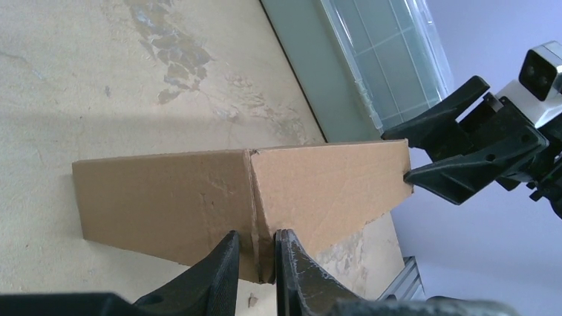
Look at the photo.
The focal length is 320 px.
how much further does the gripper need to advance to be level with the cardboard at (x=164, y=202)
Roughly is fine.
Answer:
27 mm
Left or right: which way must the jaws travel to line up with the cardboard?
Answer:
left
